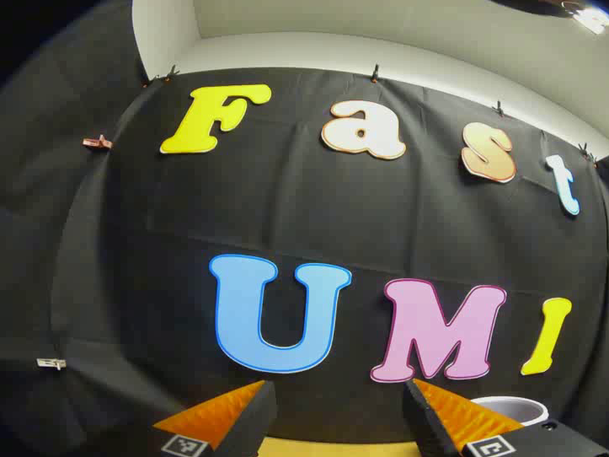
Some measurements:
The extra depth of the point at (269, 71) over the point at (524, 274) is 23.4 centimeters.
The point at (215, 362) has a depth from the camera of 55.0 centimeters.
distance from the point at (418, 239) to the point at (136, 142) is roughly 90.5 centimeters
